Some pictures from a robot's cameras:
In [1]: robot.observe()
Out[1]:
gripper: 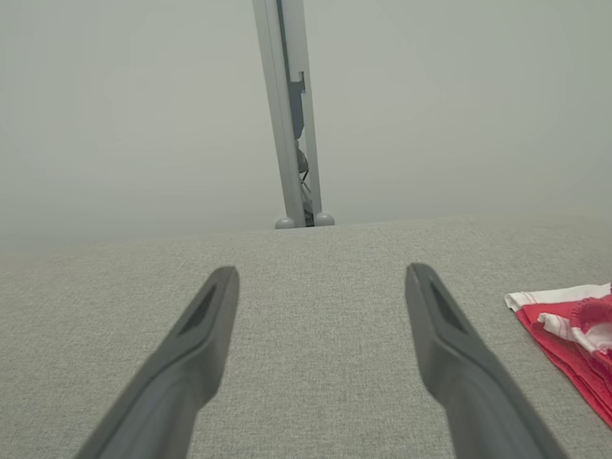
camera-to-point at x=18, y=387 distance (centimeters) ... 30.9
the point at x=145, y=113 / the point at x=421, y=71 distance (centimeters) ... 46.3
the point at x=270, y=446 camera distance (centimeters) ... 25.0
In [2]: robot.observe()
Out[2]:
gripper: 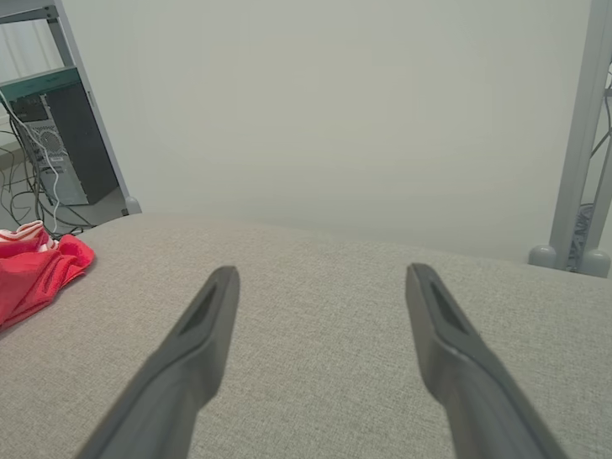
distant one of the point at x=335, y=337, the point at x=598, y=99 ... point at x=598, y=99
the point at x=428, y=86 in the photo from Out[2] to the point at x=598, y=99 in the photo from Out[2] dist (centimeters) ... 22.5
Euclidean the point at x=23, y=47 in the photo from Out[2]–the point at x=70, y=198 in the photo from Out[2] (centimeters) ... 109.5
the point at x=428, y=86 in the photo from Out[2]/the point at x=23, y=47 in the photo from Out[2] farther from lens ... point at x=23, y=47 in the photo from Out[2]
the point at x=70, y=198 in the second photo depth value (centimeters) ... 162.0
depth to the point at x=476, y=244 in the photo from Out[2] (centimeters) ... 70.0
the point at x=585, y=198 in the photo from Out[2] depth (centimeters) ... 59.9
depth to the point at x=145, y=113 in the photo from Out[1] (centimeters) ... 69.8
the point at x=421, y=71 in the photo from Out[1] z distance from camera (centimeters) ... 65.3
